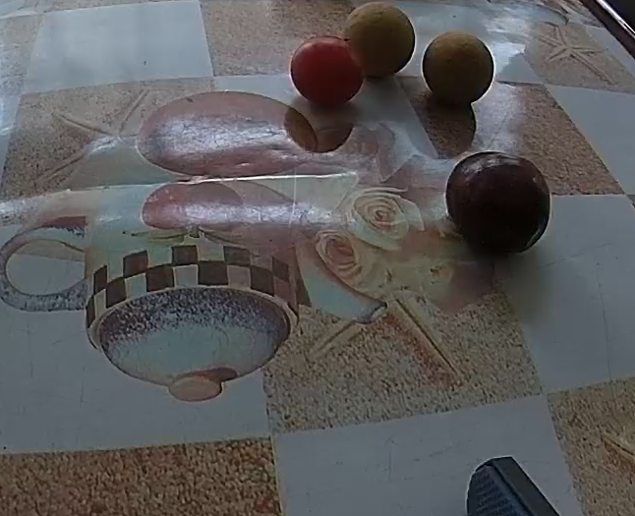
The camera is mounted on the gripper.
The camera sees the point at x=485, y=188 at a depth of one hundred forty-six millimetres.
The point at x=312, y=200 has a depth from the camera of one hundred sixty-two millimetres.
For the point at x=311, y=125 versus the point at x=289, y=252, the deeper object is the point at x=311, y=125.
